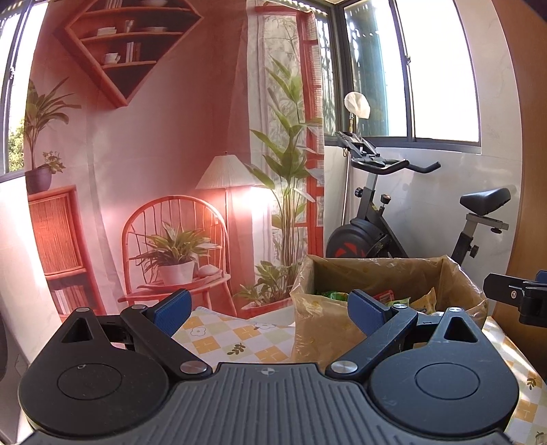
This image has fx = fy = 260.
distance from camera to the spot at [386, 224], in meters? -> about 1.198 m
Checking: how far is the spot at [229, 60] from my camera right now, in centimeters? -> about 80.3 cm
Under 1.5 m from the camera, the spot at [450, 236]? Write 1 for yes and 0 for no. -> 1
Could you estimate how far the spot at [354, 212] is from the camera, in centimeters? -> about 162.1 cm
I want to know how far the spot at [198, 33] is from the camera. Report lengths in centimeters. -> about 70.8 cm
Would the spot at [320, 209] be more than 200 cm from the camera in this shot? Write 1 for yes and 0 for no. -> 0
